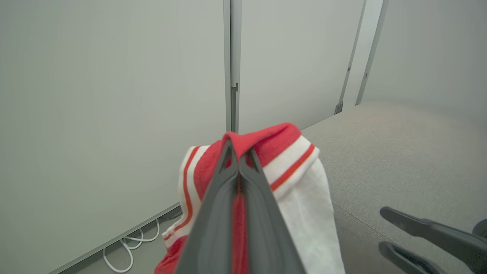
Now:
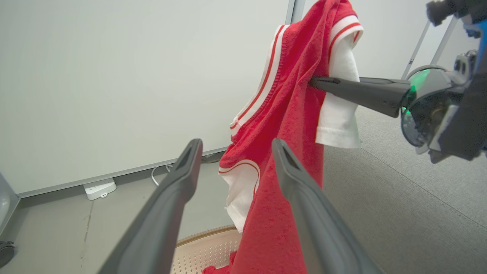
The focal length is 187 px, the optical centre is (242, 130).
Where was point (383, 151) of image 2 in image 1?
[343, 197]
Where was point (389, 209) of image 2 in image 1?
[360, 262]
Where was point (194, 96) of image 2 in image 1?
[134, 159]
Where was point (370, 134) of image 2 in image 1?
[328, 175]
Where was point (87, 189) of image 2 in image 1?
out of view
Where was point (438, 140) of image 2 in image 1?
moved
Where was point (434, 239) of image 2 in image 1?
out of view
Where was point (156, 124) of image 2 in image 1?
[92, 203]
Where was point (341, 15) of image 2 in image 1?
moved
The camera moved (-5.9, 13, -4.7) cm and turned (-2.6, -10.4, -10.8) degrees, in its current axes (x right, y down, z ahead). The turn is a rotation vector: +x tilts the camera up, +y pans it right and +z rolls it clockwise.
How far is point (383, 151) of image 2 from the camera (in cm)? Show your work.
Same point in image 1: (343, 197)
Lens distortion: small
With the camera's turn undone = (343, 197) rotated by (2.6, 10.4, 10.8) degrees = (374, 218)
Disparity in y = 218 - 151 = 67 px
Pixels from centre = 218 - 130 = 88 px
Depth = (focal length × move down - pixels from centre × move ahead) / disparity = (187 × 13 - 88 × (-4.7)) / 67 = (2431 - (-413.6)) / 67 = 2844.6 / 67 = 42.5 cm
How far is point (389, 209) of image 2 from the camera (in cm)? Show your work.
Same point in image 1: (360, 262)
Lens distortion: too large to triangulate
Estimated depth ≈ 37.3 cm
